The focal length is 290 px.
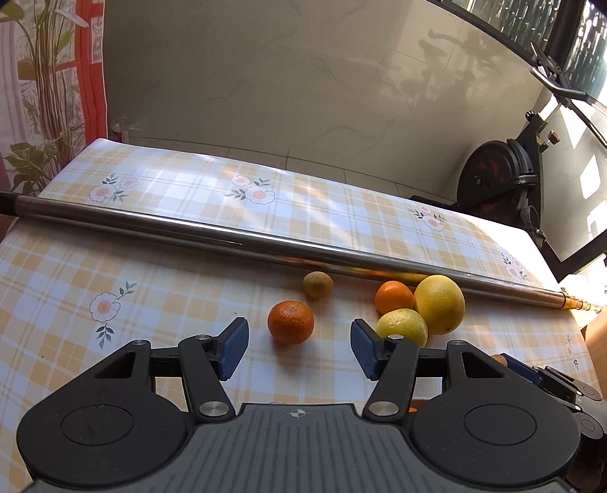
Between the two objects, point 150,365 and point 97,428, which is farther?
point 150,365

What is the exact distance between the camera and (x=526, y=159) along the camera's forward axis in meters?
0.874

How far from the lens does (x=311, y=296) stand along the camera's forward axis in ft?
0.883

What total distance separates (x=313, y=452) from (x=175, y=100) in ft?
4.908

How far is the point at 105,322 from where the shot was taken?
20.0 centimetres

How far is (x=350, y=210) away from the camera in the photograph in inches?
15.44

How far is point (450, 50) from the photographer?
96.9 centimetres

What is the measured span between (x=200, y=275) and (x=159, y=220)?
70 millimetres

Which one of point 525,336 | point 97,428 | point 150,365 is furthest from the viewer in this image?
point 525,336

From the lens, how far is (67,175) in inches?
12.34

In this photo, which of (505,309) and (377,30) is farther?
(377,30)

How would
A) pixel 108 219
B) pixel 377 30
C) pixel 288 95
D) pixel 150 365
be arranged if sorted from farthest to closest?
1. pixel 288 95
2. pixel 377 30
3. pixel 108 219
4. pixel 150 365

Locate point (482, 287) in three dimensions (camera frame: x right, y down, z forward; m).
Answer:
(0.228, 0.050, 0.312)

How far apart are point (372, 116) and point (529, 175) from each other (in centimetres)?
76.8

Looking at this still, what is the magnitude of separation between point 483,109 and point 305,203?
1.380 metres

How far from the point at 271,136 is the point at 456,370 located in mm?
1402

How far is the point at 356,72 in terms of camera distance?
3.622 ft

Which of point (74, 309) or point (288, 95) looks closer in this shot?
point (74, 309)

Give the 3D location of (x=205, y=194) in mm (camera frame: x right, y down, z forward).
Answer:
(-123, -67, 347)

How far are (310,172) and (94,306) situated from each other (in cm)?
131.1

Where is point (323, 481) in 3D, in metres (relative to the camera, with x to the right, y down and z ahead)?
(0.004, 0.042, 0.038)

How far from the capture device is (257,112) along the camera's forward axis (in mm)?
1248

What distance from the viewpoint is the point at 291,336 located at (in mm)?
220
